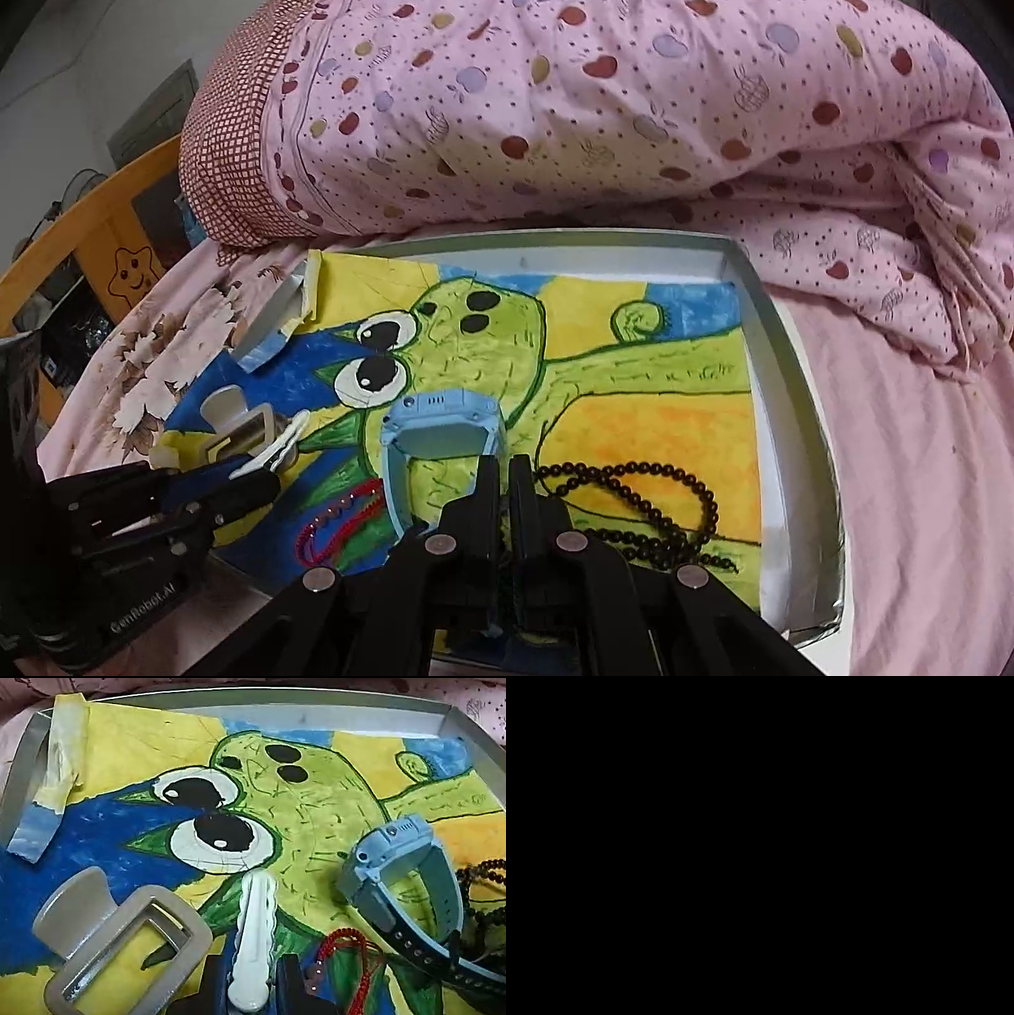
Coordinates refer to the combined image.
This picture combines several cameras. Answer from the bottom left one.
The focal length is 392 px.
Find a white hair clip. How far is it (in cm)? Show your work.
Pixel: (256, 929)
Opposite edges: (233, 944), (273, 950)
Span in pixels = √((273 - 233)² + (950 - 944)²) = 40 px
Physical span ≈ 1.3 cm
Depth = focal length × physical span / span in pixels = 392 × 1.3 / 40 = 12.7 cm
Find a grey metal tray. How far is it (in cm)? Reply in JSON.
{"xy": [25, 764], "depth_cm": 19.1}
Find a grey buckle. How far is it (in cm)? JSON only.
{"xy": [130, 961], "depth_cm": 15.7}
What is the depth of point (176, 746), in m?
0.247
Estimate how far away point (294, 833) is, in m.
0.217
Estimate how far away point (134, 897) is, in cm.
14.1
